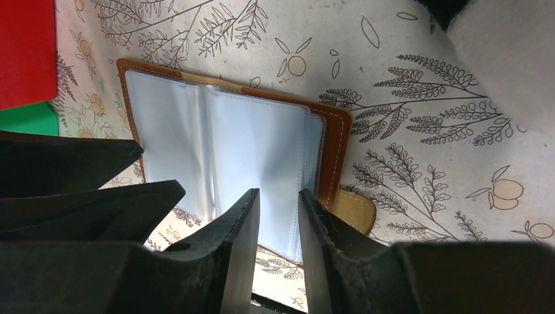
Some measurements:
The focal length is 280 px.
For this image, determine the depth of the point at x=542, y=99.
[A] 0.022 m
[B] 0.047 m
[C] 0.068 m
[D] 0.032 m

C

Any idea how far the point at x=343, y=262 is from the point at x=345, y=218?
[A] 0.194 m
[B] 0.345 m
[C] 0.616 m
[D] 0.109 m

D

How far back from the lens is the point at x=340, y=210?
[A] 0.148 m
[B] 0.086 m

A

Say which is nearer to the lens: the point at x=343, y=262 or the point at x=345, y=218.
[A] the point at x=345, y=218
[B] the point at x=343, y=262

B

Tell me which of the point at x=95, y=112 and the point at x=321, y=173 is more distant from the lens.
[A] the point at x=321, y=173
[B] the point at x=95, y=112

B

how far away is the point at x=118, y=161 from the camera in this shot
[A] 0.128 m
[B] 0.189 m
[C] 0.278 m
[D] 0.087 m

B

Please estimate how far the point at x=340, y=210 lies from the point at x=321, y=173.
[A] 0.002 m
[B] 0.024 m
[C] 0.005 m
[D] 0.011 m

B

